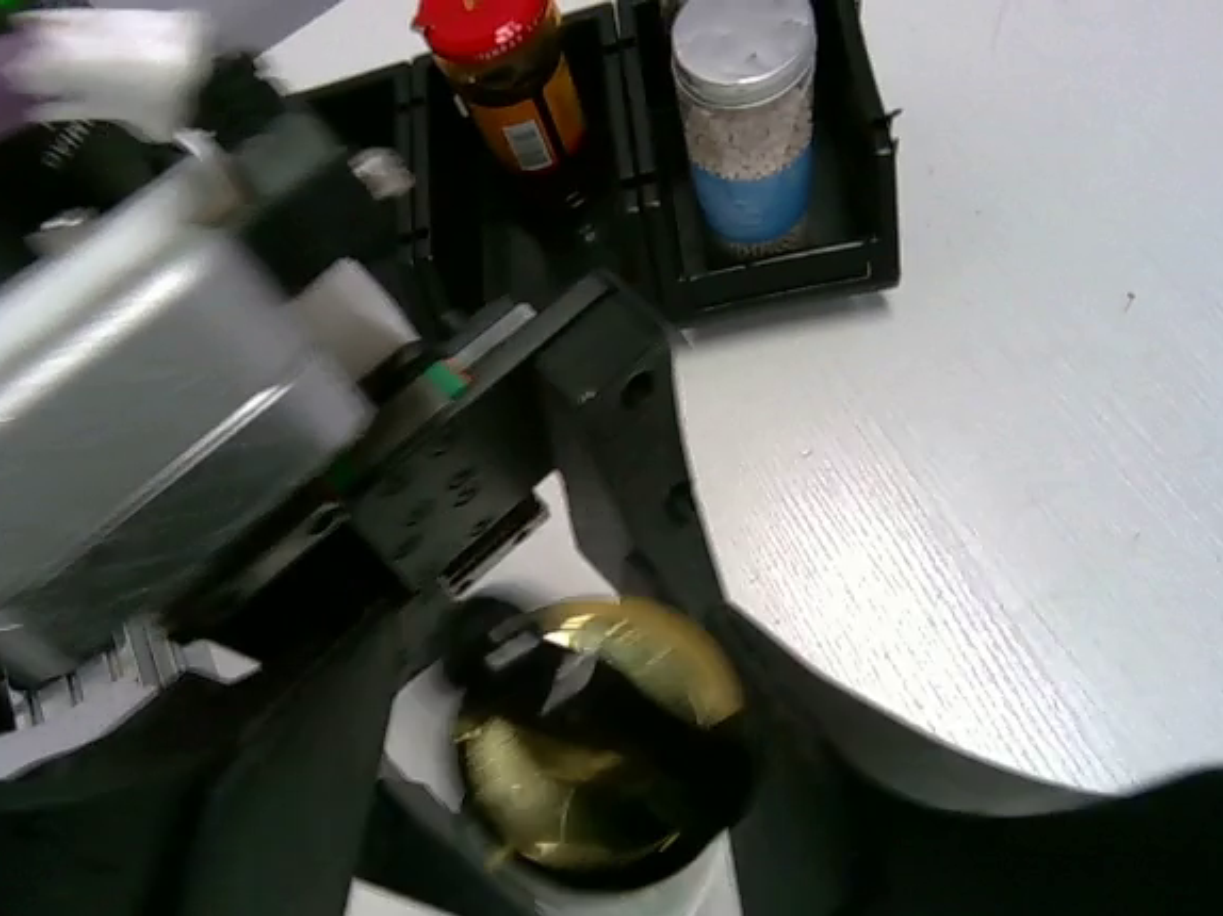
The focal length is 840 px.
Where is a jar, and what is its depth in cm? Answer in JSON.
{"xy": [744, 54], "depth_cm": 33.3}
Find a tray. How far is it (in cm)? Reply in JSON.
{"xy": [849, 256], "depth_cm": 41.7}
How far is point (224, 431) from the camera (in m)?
0.081
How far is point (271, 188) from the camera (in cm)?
7.8
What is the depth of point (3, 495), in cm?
7.3
